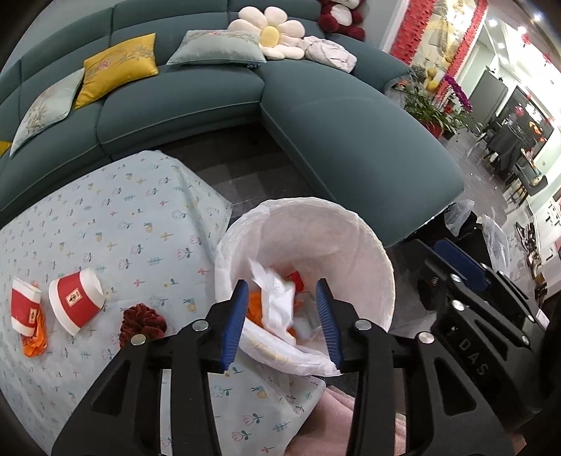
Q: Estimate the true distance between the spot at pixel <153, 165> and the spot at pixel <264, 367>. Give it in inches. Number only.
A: 15.3
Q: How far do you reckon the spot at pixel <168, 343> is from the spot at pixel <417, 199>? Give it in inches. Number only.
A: 25.5
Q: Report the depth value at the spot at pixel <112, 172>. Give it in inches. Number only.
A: 12.8
